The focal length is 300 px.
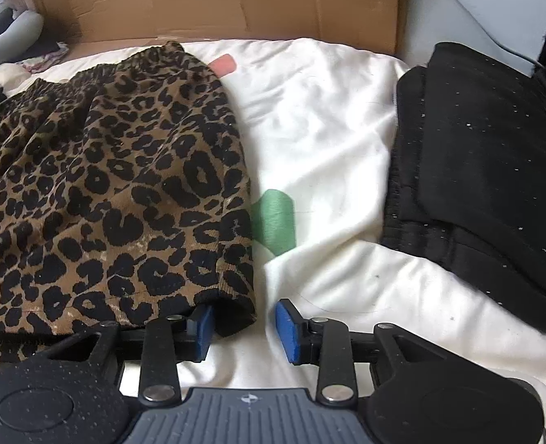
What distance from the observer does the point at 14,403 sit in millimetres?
37

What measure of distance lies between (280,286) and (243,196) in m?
0.07

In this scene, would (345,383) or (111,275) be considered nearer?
(345,383)

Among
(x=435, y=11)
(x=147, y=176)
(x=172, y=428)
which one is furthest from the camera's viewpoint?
(x=435, y=11)

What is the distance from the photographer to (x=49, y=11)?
1.641 feet

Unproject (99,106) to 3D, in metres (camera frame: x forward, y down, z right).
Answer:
(0.270, -0.124, -0.179)

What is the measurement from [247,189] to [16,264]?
19.7 centimetres

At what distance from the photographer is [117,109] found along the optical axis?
283 mm

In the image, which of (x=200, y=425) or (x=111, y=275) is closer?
(x=200, y=425)

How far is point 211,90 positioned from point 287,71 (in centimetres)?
8.8

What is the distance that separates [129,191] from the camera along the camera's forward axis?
0.657 feet

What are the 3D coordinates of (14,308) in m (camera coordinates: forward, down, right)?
(0.143, 0.055, -0.169)

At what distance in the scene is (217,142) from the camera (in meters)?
0.23

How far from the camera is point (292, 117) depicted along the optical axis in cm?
26.5

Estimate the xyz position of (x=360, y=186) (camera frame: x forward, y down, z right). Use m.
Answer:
(0.210, -0.025, 0.062)

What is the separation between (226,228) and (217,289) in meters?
0.04

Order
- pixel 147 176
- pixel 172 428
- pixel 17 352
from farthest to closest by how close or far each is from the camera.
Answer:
pixel 147 176
pixel 17 352
pixel 172 428

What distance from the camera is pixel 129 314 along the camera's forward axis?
0.14 metres

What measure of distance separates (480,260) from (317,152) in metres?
0.14

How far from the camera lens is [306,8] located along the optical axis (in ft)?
1.10

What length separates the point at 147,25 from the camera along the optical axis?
0.47 meters

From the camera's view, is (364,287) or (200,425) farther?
(364,287)

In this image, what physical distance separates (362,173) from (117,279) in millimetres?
178
